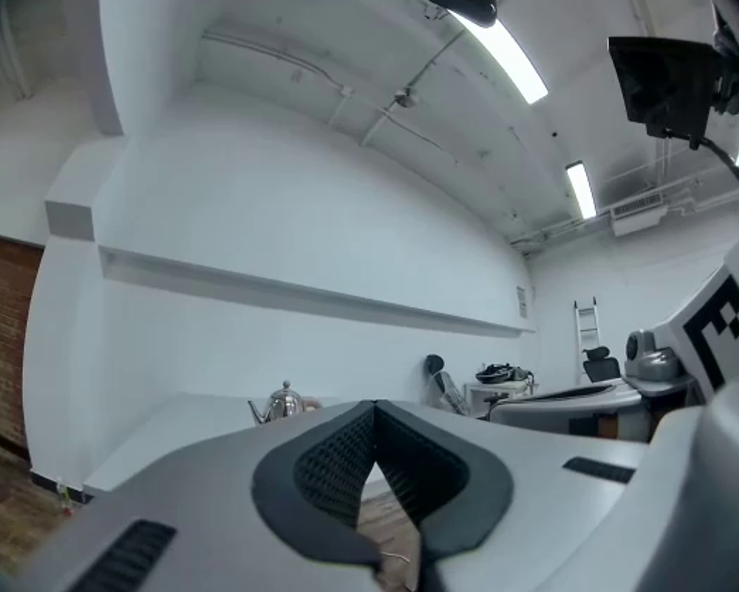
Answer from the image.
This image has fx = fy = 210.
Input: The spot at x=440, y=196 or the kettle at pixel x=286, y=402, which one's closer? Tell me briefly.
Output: That's the kettle at pixel x=286, y=402.
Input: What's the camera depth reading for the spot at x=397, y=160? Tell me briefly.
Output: The camera is 2.12 meters from the spot at x=397, y=160.
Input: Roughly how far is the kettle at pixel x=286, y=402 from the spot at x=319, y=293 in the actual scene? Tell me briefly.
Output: Roughly 0.97 meters.
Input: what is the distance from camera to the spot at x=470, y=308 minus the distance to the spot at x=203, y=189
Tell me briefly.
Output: by 1.24 meters
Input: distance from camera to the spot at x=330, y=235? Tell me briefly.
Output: 1.49 meters, roughly.
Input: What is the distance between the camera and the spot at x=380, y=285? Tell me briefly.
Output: Estimated at 1.64 meters.
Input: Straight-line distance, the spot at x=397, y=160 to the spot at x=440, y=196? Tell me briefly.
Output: Around 0.71 meters, point to point.
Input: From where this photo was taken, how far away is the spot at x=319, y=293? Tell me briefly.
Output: Somewhere near 1.49 meters.
